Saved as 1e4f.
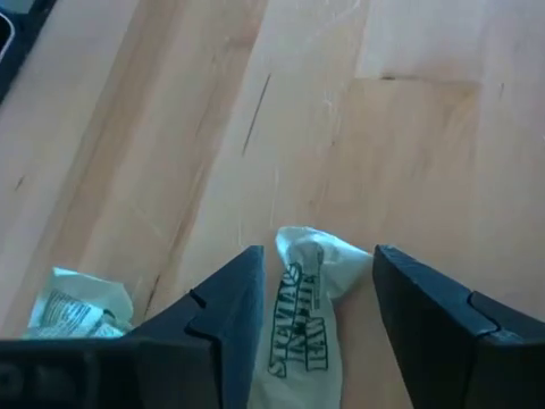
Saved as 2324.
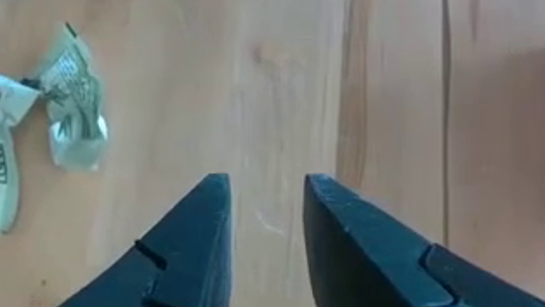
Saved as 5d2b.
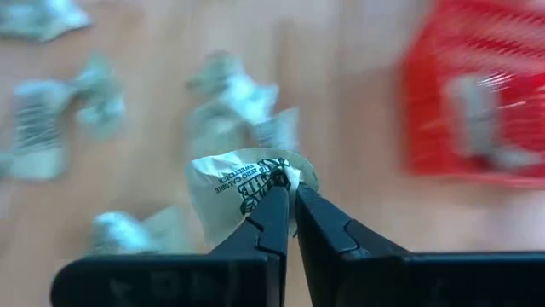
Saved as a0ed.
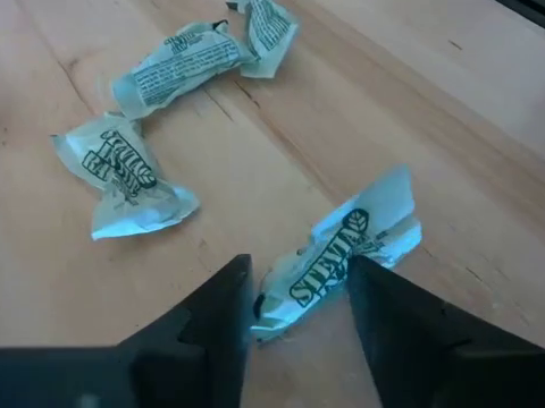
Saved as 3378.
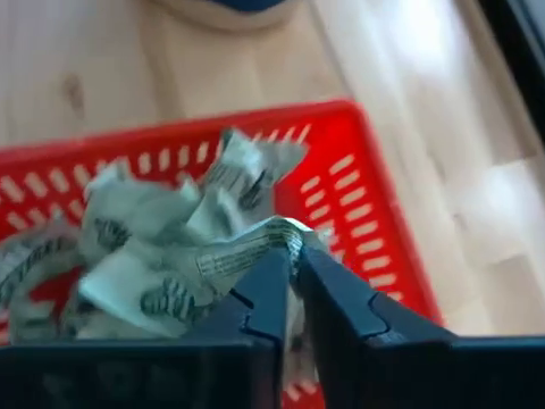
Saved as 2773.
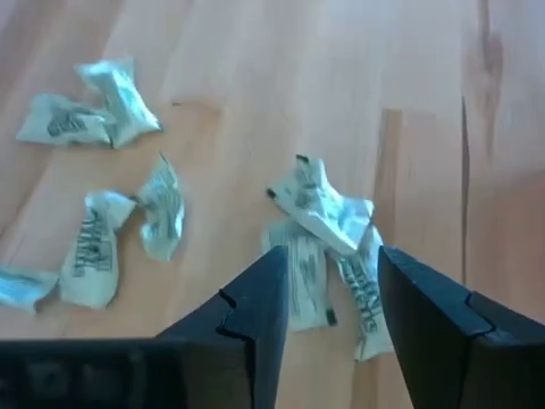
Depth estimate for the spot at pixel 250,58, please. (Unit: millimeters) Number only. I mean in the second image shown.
223
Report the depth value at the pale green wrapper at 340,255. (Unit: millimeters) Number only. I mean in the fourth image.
103
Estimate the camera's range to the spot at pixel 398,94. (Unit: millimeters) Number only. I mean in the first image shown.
126
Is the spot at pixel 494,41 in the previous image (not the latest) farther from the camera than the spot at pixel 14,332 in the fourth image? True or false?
True
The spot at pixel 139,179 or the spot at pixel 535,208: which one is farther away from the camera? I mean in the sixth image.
spot at pixel 139,179
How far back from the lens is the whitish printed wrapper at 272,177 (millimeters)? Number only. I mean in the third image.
109
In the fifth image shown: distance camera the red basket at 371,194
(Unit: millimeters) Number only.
143
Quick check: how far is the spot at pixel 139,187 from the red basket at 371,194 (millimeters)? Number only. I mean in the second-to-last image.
85
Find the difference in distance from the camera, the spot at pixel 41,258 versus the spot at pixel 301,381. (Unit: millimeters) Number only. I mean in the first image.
54
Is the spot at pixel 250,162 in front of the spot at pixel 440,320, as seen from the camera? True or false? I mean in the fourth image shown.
False
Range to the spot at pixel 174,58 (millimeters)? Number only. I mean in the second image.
216
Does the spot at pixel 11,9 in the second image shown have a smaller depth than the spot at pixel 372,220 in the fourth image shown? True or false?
False
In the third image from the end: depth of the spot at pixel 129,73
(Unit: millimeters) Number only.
134
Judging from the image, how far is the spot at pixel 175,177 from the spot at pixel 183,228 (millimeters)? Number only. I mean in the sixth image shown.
26
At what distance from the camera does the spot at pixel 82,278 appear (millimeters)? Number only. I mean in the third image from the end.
109
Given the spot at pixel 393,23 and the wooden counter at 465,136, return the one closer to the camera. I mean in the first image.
wooden counter at 465,136
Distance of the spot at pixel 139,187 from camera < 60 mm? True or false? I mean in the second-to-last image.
False
